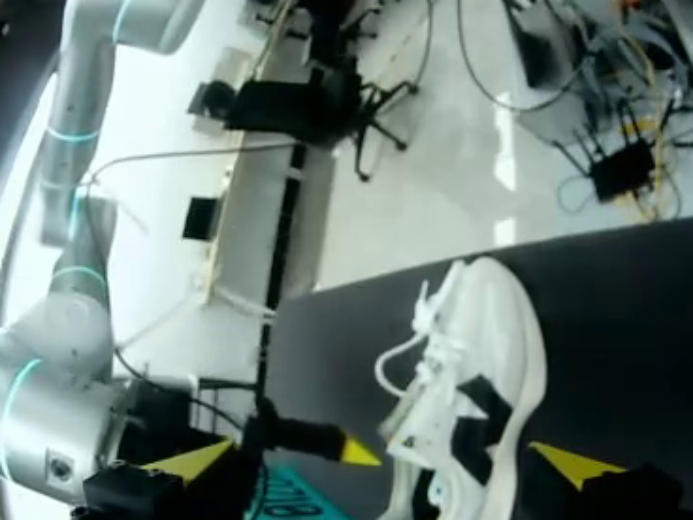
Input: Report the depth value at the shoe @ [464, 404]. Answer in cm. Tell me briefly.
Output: It's roughly 31 cm from the lens.
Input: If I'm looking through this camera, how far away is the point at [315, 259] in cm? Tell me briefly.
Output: The depth is 289 cm.
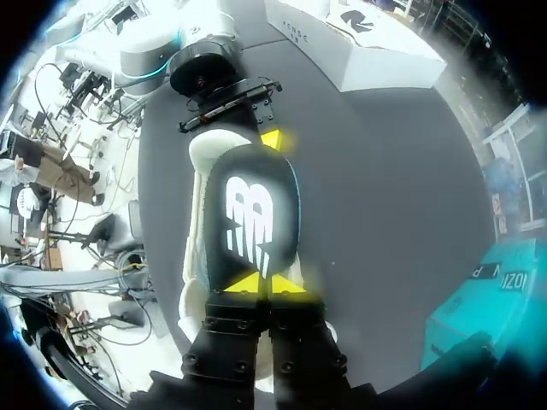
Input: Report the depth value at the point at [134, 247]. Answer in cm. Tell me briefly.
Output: It's roughly 82 cm from the lens.
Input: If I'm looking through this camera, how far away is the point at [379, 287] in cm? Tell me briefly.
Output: The depth is 18 cm.
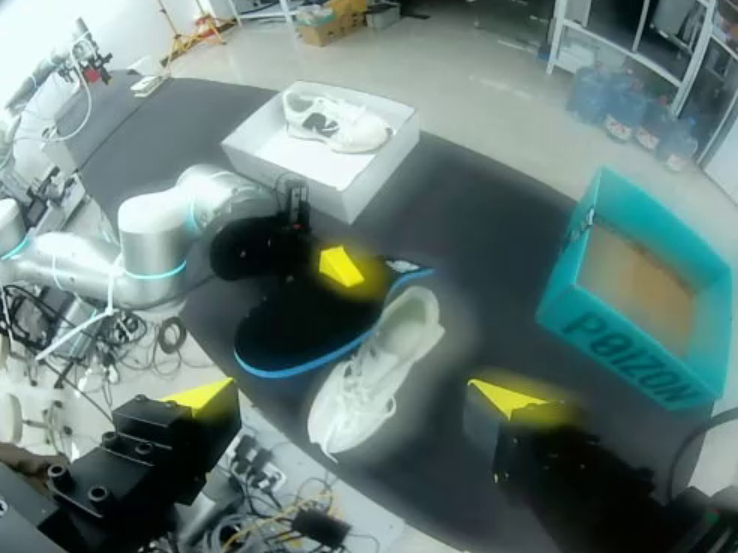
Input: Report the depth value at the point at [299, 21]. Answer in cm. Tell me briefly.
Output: It's roughly 234 cm from the lens.
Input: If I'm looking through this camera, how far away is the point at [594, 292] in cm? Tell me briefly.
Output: The depth is 50 cm.
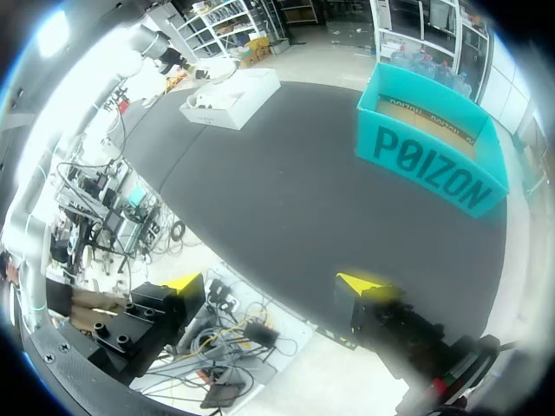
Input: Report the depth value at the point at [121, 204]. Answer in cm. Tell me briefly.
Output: It's roughly 181 cm from the lens.
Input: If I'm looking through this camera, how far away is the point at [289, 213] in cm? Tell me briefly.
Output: The depth is 43 cm.
